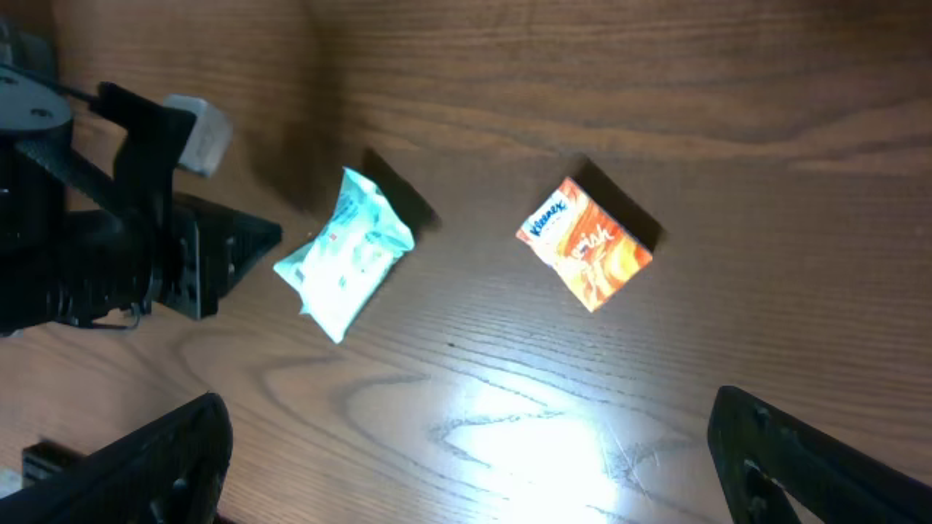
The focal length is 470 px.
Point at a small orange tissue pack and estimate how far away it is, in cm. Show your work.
Location: (577, 239)
Edges: (544, 205), (623, 284)
Apparent size = sqrt((623 - 544)^2 + (284 - 205)^2) = 112 px
True size: about 6.9 cm
Distance = focal length * true size / apparent size = 470 * 6.9 / 112 = 29.0 cm
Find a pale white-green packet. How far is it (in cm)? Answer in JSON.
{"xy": [335, 270], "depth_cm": 36.8}
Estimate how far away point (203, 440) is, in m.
0.086
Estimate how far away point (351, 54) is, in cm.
38.4
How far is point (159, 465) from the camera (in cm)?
7.4
